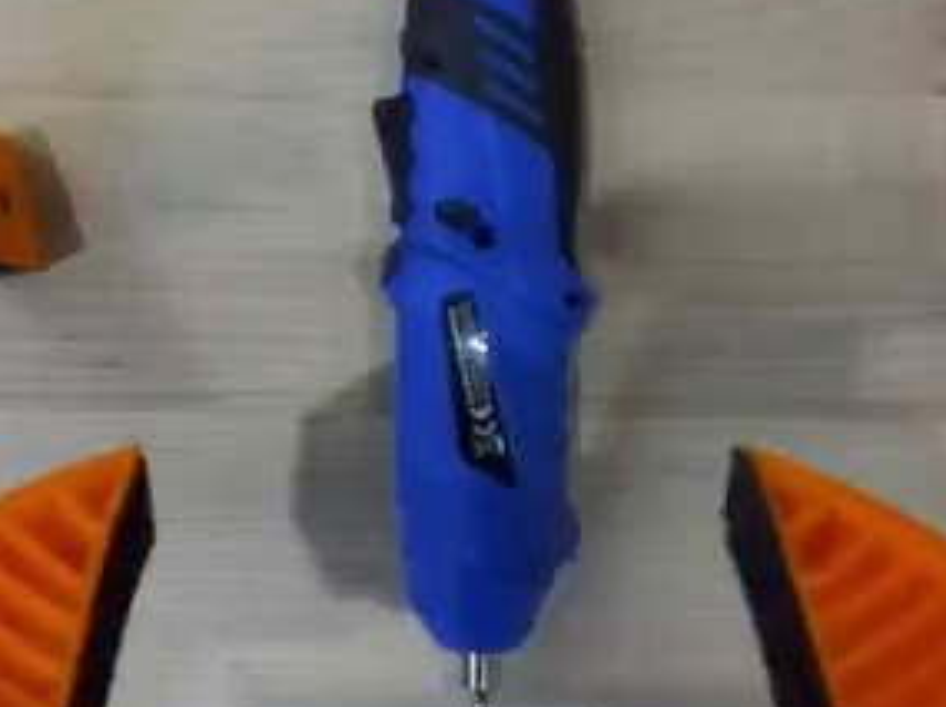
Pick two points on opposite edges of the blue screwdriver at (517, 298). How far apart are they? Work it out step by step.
True span ≈ 5.4 cm
Opposite edges: (386, 301), (589, 297)
Span in the image = √((589 - 386)² + (301 - 297)²) = 203 px
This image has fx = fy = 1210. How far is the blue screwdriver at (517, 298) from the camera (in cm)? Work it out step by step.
Distance from the camera = focal length · true span / span in the image = 1210 · 5.4 / 203 = 32.2 cm
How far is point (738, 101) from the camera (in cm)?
34.3
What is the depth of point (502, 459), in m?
0.312
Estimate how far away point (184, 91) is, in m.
0.351
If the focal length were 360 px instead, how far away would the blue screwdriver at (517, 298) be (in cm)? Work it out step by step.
Distance from the camera = focal length · true span / span in the image = 360 · 5.4 / 203 = 9.6 cm
